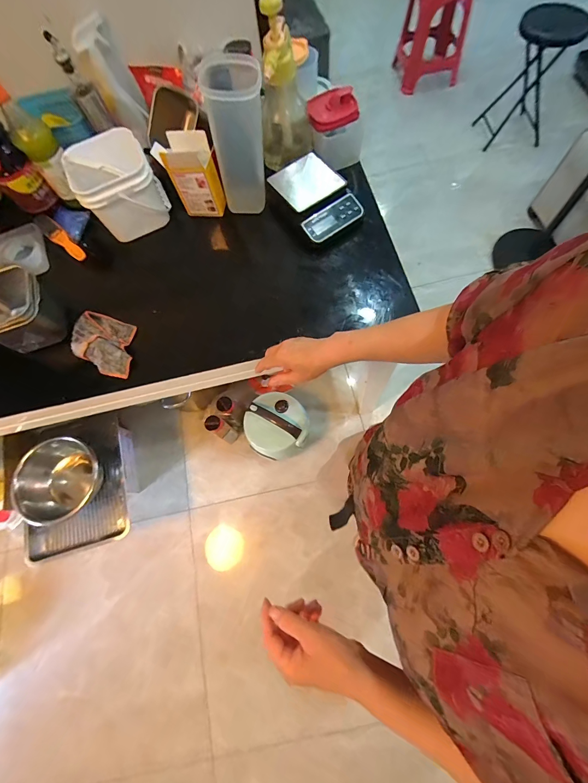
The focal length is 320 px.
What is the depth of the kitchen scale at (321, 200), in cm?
76.7
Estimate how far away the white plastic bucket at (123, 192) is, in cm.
76.5
